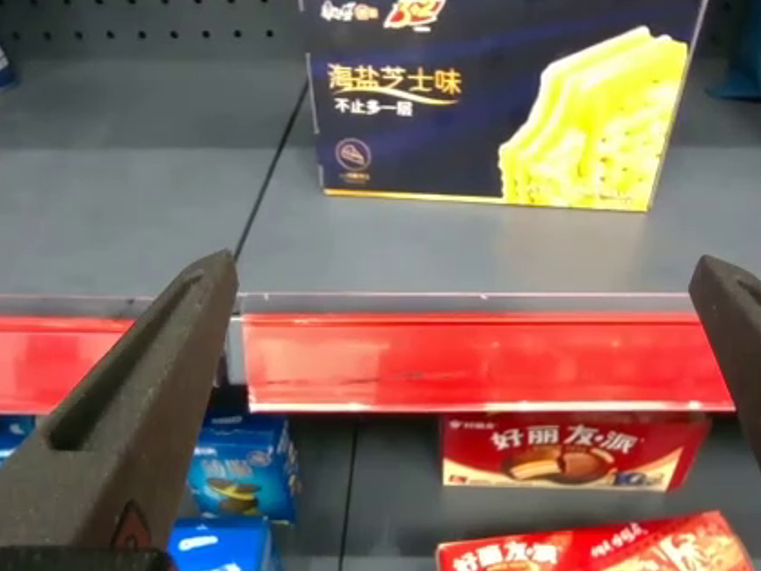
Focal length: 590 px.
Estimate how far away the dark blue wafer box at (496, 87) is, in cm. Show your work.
Physical span ≈ 17.1 cm
Opposite edges: (311, 87), (681, 87)
Span in the image = 681 - 311 = 370 px
Distance = focal length × physical span / span in the image = 590 × 17.1 / 370 = 27.3 cm
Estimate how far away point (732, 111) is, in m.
0.407
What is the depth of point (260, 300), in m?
0.254
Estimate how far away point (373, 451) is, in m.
0.695
